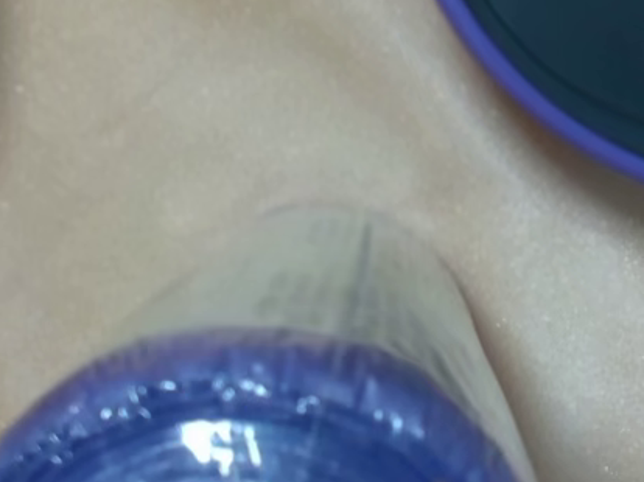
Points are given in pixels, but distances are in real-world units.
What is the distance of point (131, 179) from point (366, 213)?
49mm

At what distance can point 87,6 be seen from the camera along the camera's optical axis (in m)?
0.187

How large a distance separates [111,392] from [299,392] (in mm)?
17

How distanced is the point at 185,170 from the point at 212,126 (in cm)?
1.0

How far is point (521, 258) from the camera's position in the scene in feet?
0.625

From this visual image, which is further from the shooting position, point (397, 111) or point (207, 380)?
point (397, 111)

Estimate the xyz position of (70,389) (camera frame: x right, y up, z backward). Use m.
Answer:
(-0.023, -0.013, -0.083)

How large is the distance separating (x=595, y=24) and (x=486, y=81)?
0.022 meters

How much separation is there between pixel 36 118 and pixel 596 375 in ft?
0.411

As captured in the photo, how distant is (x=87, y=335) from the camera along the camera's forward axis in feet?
0.646

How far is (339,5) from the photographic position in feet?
0.606

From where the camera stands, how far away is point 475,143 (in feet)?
0.615

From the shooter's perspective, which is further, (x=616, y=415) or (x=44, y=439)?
(x=616, y=415)

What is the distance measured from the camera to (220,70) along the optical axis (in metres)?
0.188

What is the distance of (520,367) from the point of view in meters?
0.194

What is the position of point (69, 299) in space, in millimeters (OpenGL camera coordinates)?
(-53, -12, -196)

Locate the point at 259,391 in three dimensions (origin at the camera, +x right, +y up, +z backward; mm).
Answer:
(-5, -13, -79)

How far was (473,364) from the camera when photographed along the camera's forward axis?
7.49 inches

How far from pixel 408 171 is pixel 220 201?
0.039 meters

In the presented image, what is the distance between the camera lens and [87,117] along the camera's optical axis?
0.190 m
